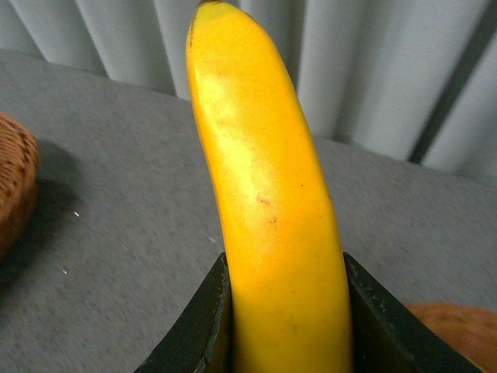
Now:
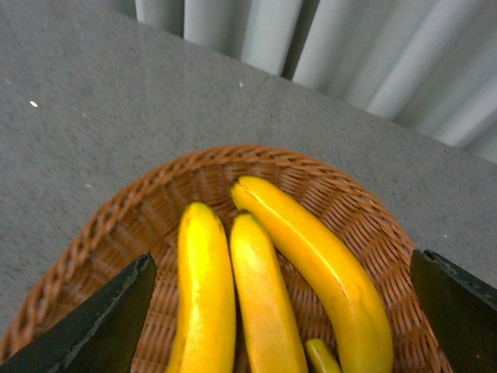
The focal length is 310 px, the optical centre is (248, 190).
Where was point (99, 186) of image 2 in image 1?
hidden
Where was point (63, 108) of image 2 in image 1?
[191, 233]
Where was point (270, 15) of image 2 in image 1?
[399, 102]
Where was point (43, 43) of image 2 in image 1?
[165, 159]
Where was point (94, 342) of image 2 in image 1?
on the gripper
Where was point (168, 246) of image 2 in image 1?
out of view
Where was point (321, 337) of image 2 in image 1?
out of view
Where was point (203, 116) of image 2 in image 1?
hidden
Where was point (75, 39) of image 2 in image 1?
[192, 149]
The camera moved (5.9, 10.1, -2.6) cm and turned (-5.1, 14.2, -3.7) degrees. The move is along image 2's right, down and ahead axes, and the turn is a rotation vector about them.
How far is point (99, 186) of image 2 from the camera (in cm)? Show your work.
In image 1: hidden, so can't triangulate
Depth: about 29.0 cm
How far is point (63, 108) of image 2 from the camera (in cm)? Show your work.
In image 1: (191, 233)
Lens distortion: small
Corrected for the turn = (191, 233) rotated by (5.1, -14.2, 3.7) degrees = (105, 201)
Disparity in y = 201 - 108 = 93 px
Pixels from centre = 201 - 190 = 11 px
Depth = (focal length * move down - pixels from centre * move ahead) / disparity = (310 * 10.1 - 11 * (-2.6)) / 93 = (3131 - (-28.6)) / 93 = 3159.6 / 93 = 34.0 cm
